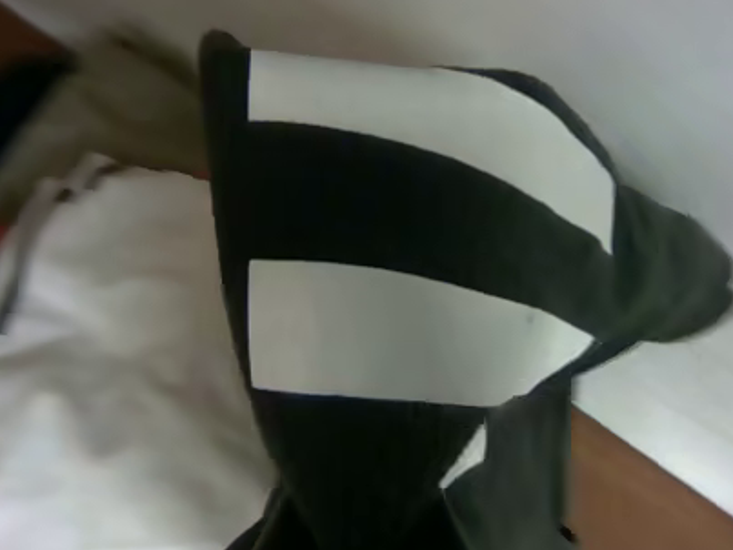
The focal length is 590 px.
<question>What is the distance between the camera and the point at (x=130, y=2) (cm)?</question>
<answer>34.0</answer>
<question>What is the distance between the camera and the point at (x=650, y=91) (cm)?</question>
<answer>22.7</answer>
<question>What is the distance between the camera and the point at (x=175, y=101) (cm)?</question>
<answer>32.9</answer>
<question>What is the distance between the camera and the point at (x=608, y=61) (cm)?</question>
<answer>22.5</answer>
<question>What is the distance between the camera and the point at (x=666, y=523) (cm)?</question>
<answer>43.4</answer>
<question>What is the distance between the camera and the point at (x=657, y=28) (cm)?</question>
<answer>20.7</answer>
